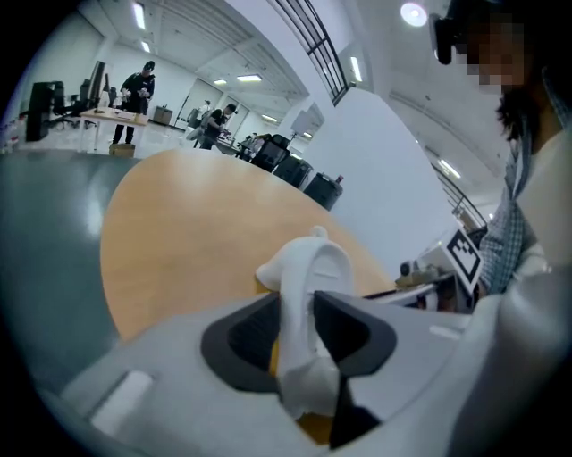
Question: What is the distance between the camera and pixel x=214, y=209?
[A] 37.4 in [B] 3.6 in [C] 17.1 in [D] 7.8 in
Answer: D

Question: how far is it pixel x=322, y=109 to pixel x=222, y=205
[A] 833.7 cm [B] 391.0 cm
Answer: B

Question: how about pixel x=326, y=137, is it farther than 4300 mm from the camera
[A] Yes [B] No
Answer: B

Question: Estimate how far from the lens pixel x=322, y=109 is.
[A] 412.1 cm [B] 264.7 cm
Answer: B

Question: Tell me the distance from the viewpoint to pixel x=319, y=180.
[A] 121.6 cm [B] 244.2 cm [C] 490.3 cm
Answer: B

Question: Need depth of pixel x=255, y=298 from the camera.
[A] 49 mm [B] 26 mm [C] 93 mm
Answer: C

